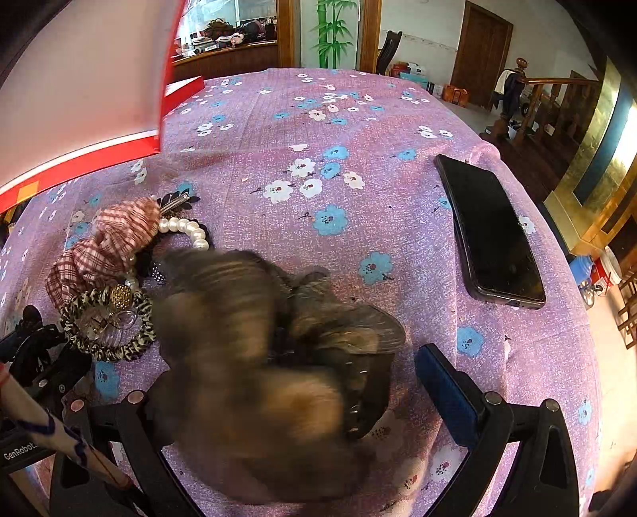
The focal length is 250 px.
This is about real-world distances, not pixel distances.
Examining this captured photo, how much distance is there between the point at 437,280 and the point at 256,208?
128 mm

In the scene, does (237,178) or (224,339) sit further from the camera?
(237,178)

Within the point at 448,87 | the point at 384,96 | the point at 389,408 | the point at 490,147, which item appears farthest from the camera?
the point at 448,87

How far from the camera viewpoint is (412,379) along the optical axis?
10.1 cm

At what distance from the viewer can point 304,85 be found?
0.360 meters

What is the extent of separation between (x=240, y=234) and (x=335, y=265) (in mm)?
65

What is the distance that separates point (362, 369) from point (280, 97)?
0.406 m

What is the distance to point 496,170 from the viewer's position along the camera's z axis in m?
0.205

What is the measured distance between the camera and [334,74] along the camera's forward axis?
0.419m

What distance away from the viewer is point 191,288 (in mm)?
80

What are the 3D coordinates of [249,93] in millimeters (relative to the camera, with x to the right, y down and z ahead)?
(-117, -328, 342)

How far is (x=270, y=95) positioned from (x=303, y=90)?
59mm

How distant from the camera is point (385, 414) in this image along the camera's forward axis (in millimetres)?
94

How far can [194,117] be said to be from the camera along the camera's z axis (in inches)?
11.43

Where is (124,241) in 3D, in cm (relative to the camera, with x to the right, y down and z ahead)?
(-10.8, -1.9, 10.8)

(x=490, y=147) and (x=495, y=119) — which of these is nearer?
(x=490, y=147)

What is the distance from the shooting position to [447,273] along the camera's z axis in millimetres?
122

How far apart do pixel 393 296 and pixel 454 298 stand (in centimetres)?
3.4

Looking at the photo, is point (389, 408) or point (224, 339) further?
point (389, 408)

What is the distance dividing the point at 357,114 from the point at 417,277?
0.254 metres

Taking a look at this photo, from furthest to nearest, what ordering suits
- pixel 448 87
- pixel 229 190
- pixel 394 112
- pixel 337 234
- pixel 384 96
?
pixel 448 87 > pixel 384 96 > pixel 394 112 > pixel 229 190 > pixel 337 234

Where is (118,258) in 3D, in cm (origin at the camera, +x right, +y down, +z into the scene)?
(-10.8, -0.9, 10.3)

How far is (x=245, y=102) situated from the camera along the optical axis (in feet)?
1.024
